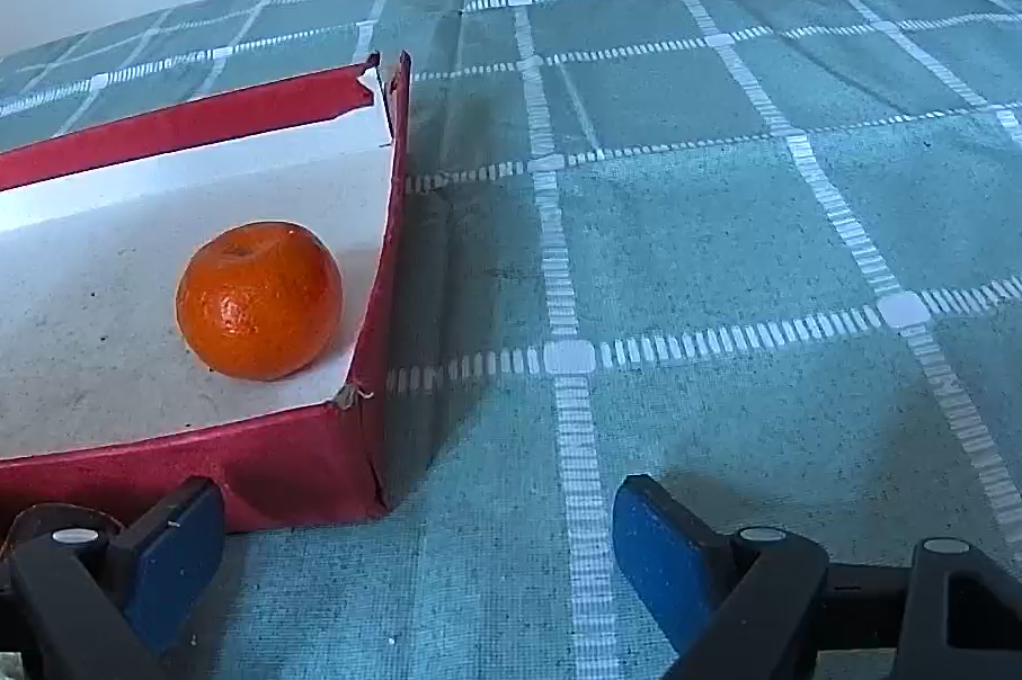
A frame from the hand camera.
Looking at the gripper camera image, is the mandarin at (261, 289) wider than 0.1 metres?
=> No.
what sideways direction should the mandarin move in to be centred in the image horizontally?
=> Right.
